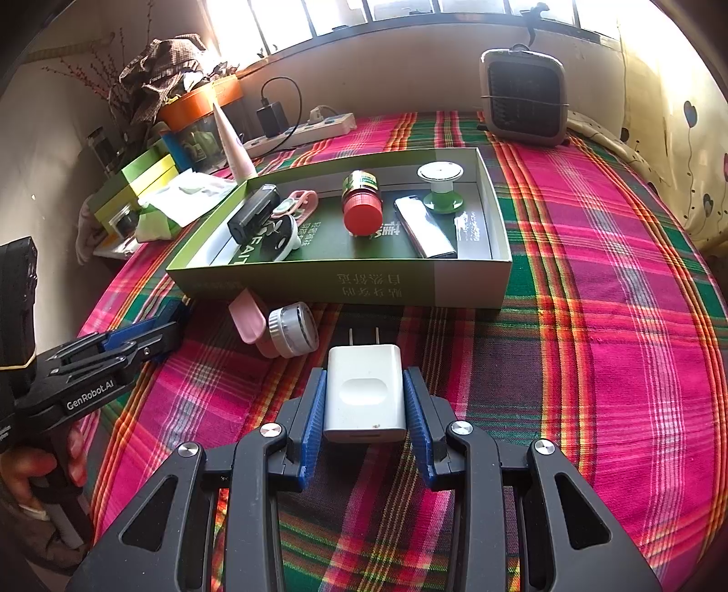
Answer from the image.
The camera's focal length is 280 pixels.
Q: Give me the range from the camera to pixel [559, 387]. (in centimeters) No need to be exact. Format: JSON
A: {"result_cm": 10}
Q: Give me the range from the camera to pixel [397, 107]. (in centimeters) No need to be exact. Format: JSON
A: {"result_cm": 48}
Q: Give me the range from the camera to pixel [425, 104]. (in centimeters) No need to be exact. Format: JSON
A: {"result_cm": 45}
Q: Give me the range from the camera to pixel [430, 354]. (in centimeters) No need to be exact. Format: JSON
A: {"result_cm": 13}
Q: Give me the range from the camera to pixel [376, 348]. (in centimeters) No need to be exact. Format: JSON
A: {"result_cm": 12}
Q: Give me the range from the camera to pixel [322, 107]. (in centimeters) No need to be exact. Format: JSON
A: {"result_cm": 45}
